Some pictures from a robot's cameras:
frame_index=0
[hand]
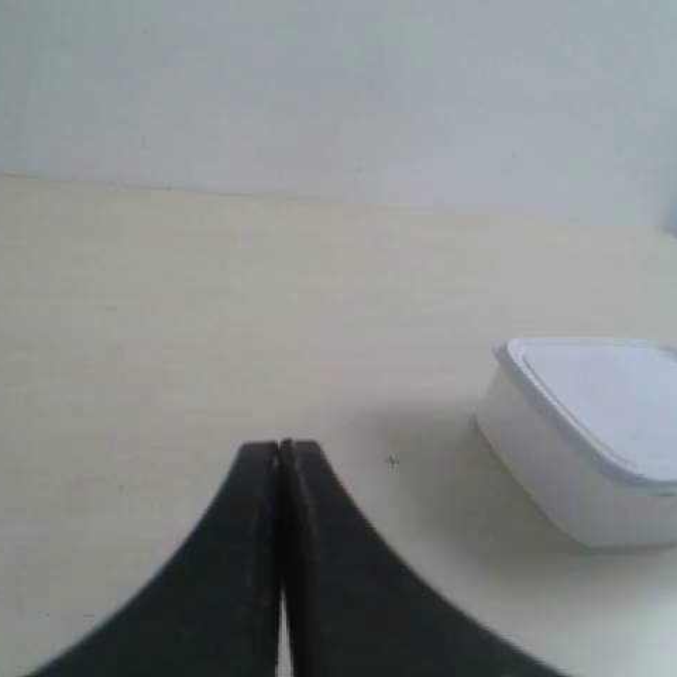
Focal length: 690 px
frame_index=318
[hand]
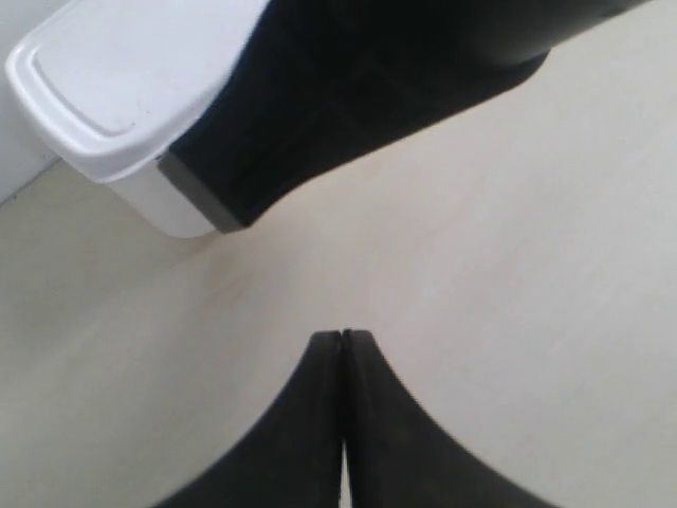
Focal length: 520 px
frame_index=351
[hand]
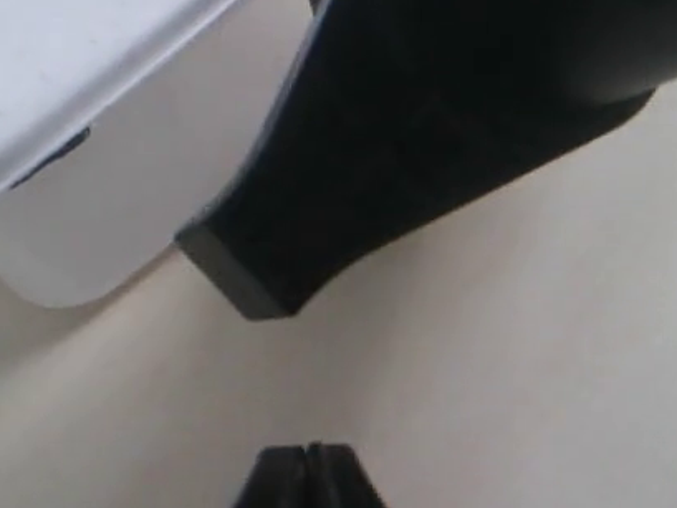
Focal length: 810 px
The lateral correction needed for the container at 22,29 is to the left.
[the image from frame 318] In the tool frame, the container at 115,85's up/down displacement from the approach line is 0.053 m up.
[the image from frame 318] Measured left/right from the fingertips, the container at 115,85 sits 0.087 m left.
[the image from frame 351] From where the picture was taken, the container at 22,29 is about 0.205 m away.
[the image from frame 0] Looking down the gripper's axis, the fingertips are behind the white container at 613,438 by 0.253 m.
